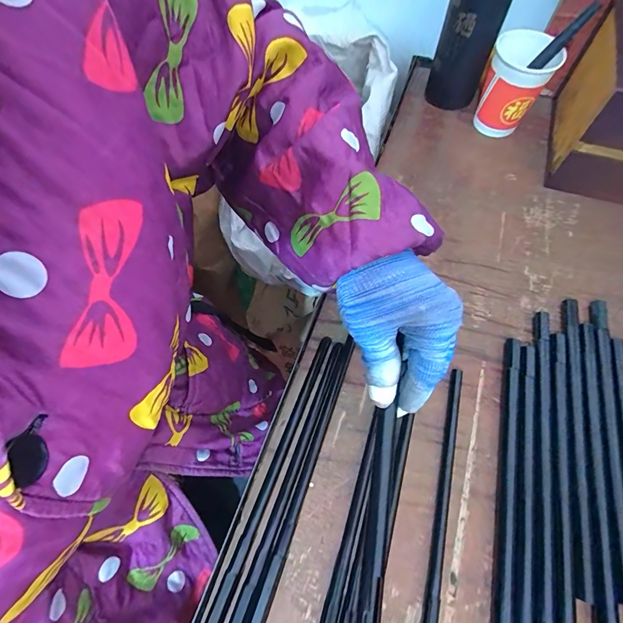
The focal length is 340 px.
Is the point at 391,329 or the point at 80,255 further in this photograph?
the point at 391,329

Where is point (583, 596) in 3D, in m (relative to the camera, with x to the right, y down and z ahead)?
(0.179, 0.187, 0.224)

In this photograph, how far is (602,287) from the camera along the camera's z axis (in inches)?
13.09

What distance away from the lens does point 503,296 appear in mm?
331

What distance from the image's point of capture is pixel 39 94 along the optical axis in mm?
121

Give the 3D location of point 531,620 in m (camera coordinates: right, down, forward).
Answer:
(0.142, 0.198, 0.219)

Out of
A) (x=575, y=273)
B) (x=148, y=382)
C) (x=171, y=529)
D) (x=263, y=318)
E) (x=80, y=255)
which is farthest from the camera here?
(x=263, y=318)

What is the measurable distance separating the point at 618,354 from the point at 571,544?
0.16 metres

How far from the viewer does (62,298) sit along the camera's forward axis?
0.454 feet

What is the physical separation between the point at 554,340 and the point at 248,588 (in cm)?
30.9

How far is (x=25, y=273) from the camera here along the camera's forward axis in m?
0.13

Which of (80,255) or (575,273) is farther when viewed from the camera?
(575,273)

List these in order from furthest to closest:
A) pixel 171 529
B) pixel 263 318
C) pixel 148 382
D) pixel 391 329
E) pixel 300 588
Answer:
1. pixel 263 318
2. pixel 171 529
3. pixel 300 588
4. pixel 391 329
5. pixel 148 382

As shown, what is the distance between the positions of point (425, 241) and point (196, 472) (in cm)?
29.1

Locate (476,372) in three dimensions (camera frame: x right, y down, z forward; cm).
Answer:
(14.4, 5.3, 29.7)

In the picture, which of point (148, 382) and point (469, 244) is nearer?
point (148, 382)

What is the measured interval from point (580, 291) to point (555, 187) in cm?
13.8

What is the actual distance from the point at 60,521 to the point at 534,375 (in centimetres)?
32.8

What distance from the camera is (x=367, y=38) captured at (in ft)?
1.51

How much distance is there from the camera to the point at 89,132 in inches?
5.31

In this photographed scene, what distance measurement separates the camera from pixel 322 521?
0.25 metres

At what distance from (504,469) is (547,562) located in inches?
2.34

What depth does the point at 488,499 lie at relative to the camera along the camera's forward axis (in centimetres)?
25.4
